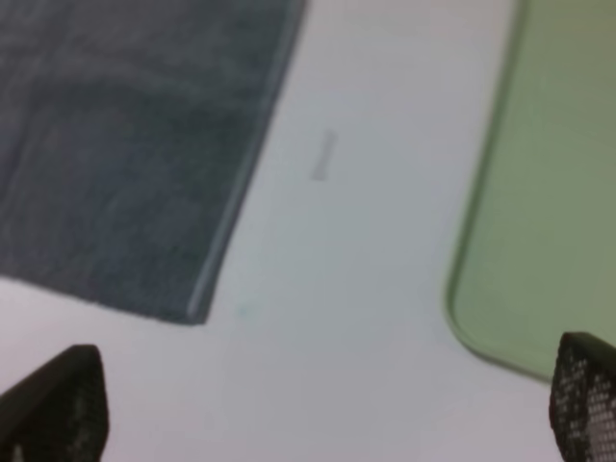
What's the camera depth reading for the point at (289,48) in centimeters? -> About 43.3 centimetres.
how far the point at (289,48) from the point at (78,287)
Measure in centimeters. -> Straight line: 22.3 centimetres.
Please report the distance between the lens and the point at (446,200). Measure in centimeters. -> It's roughly 41.0 centimetres from the lens.
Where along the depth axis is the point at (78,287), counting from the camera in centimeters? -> 38.5 centimetres, roughly.
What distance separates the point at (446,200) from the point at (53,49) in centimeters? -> Around 30.0 centimetres, point to point.
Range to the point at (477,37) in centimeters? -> The depth is 44.4 centimetres.
